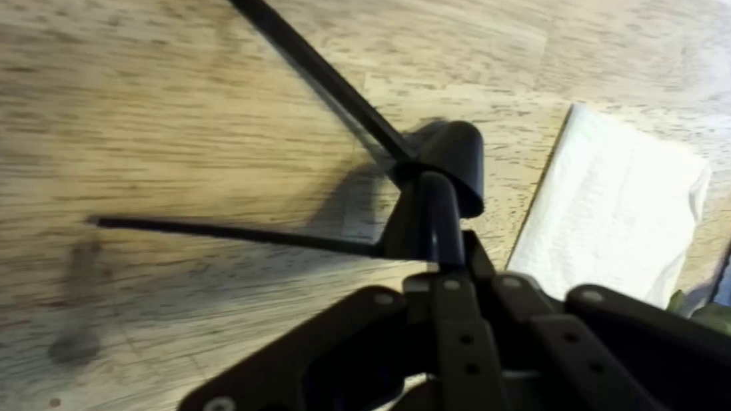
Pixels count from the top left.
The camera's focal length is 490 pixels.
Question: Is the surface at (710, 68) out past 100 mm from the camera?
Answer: Yes.

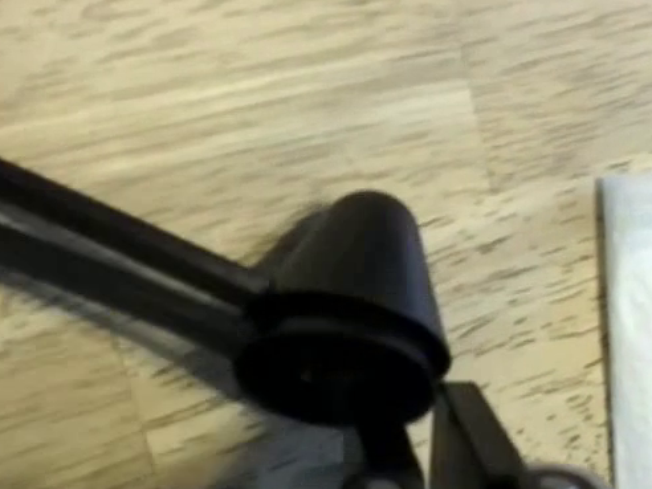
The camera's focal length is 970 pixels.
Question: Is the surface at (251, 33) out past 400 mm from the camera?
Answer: No.

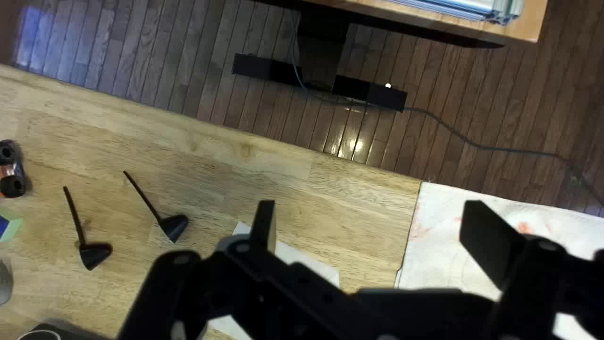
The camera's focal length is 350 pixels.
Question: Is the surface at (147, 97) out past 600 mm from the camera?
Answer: Yes.

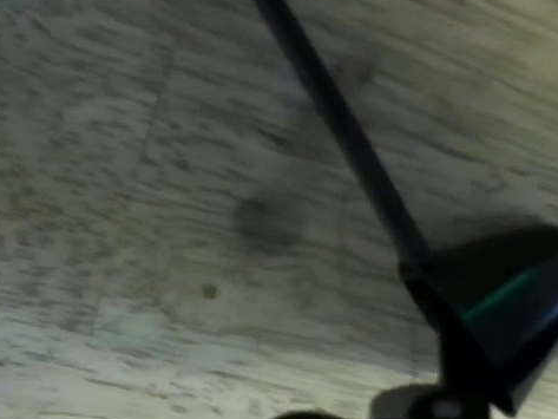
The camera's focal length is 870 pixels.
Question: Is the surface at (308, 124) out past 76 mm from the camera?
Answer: Yes.

